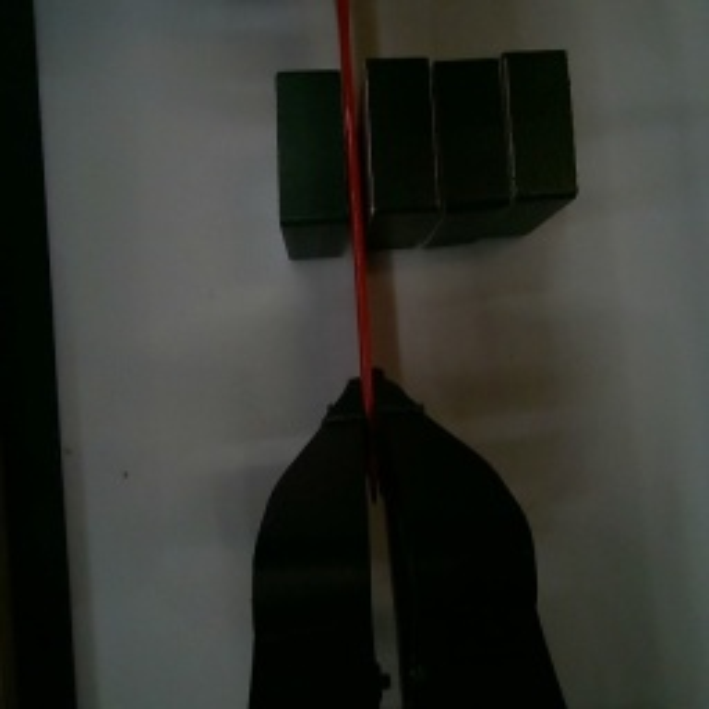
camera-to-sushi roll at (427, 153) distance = 0.114 m
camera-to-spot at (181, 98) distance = 0.142 m
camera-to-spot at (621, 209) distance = 0.150 m
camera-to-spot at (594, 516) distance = 0.149 m
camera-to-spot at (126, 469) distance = 0.143 m
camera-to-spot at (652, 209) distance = 0.150 m
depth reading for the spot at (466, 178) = 0.114 m
